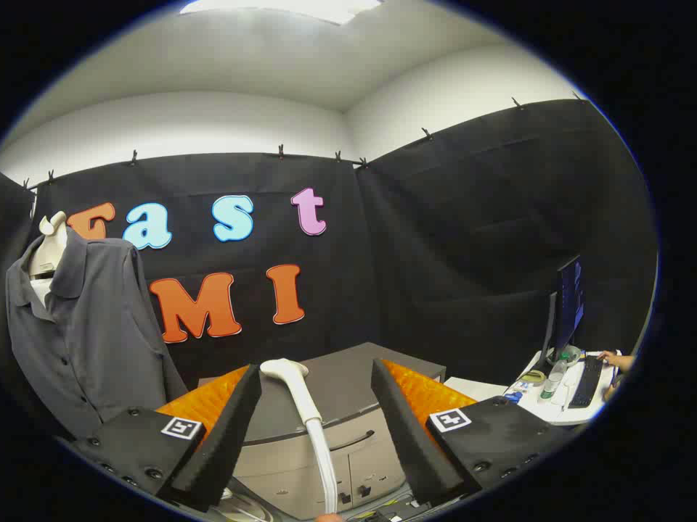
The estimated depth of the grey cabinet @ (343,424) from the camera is 33 centimetres.
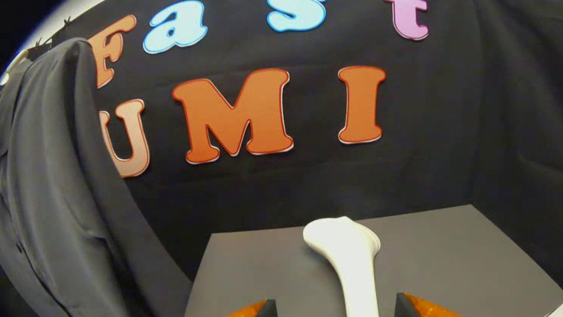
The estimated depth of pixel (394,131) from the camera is 91 centimetres.
